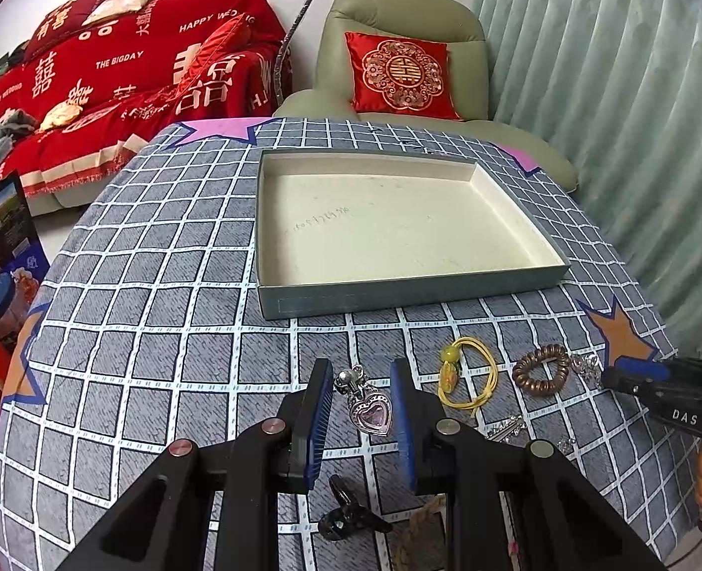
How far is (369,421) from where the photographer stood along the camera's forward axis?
126 mm

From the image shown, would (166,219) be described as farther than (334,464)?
Yes

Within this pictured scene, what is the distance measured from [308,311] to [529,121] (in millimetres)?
1330

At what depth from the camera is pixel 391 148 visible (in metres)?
0.44

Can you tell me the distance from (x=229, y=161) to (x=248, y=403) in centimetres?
32.2

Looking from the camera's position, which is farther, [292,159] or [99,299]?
[292,159]

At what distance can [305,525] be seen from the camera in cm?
12.6

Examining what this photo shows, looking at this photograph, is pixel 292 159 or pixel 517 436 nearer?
pixel 517 436

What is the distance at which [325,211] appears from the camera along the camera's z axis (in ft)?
0.98

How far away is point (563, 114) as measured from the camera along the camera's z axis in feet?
2.71

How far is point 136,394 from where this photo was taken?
0.16 meters

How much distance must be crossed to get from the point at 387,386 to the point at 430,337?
51 mm

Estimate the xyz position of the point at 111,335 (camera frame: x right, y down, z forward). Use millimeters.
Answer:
(-181, 37, 179)

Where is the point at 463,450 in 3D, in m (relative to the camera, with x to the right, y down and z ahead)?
(0.028, 0.042, 0.067)

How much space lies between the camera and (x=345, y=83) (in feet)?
3.19

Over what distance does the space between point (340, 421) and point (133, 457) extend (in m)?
0.13

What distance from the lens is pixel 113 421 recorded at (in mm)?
140

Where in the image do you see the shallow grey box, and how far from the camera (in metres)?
(409, 292), 0.219 metres

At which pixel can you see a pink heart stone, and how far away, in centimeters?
[374, 414], 12.7 centimeters
